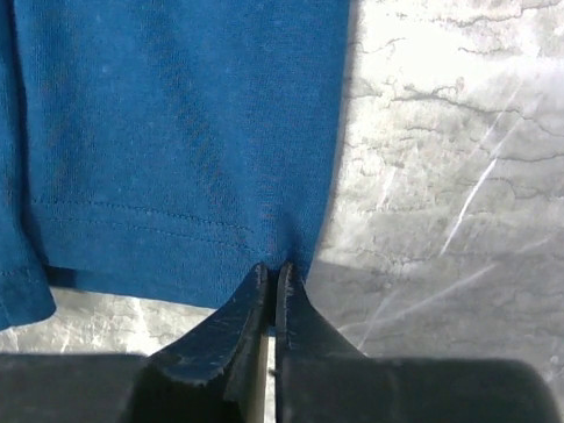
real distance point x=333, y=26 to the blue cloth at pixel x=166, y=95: 6 cm
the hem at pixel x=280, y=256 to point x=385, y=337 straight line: 5 cm
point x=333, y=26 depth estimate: 12 cm
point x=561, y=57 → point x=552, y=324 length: 8 cm
